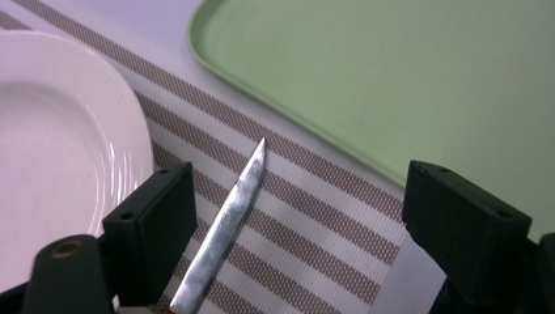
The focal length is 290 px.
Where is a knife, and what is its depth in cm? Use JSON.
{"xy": [225, 217], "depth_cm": 17.1}
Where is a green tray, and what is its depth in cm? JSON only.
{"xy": [407, 79], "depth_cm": 18.8}
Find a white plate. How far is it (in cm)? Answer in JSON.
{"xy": [58, 145], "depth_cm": 19.3}
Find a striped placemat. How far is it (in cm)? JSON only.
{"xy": [314, 229], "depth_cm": 16.7}
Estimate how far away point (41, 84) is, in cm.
18.8
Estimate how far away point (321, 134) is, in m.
0.177
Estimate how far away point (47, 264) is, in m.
0.056
